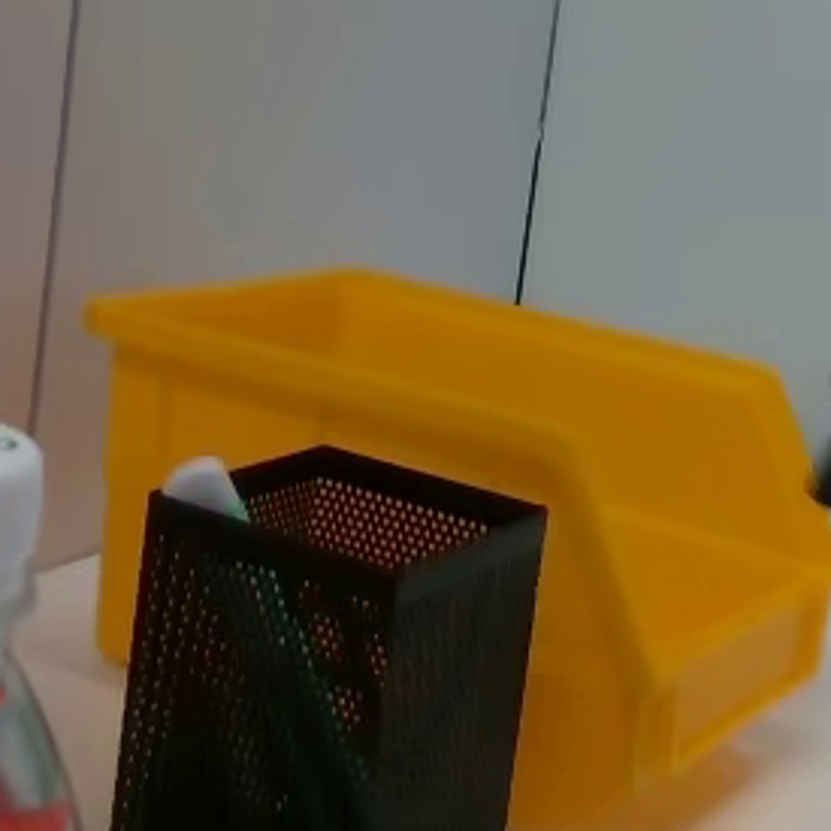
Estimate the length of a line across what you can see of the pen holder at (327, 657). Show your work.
Physical size ≈ 9.5 cm
Opposite edges: (130, 658), (518, 704)
Apparent size = √((518 − 130)² + (704 − 658)²) = 391 px
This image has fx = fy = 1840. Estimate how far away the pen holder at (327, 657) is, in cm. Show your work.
Depth = focal length × physical size ÷ apparent size = 1840 × 9.5 ÷ 391 = 44.7 cm
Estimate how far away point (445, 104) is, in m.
0.912
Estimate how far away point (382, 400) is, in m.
0.534
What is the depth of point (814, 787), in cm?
58.7
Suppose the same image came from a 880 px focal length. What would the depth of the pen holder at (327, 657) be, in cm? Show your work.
Depth = focal length × physical size ÷ apparent size = 880 × 9.5 ÷ 391 = 21.4 cm
